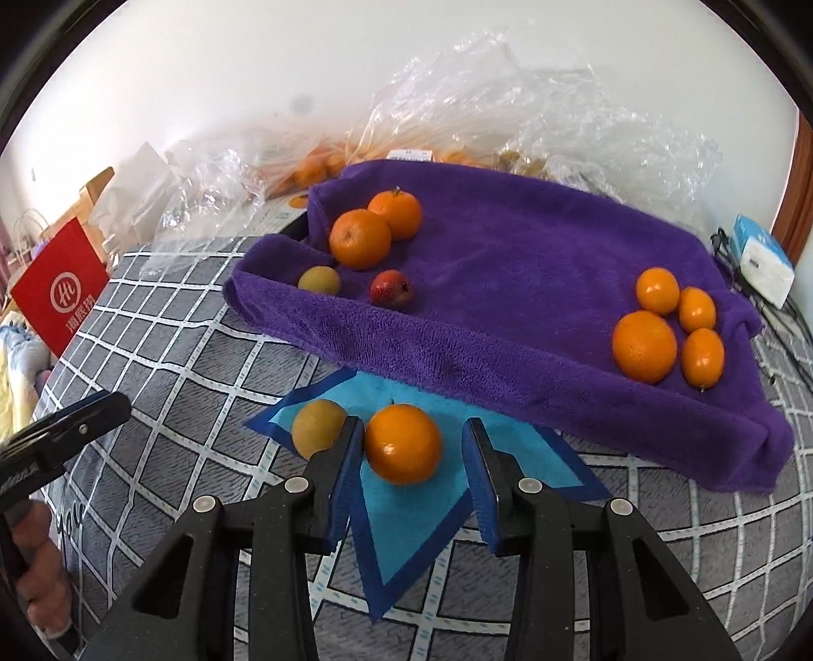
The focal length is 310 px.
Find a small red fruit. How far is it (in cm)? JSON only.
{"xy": [389, 287], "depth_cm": 16.5}
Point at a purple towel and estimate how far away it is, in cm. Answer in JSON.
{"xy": [507, 265], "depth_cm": 19.9}
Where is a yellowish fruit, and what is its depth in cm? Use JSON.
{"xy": [318, 280], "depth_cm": 17.1}
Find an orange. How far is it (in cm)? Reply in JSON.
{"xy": [403, 444], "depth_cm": 10.6}
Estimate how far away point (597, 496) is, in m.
0.109
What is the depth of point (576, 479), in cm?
11.6
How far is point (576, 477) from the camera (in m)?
0.116
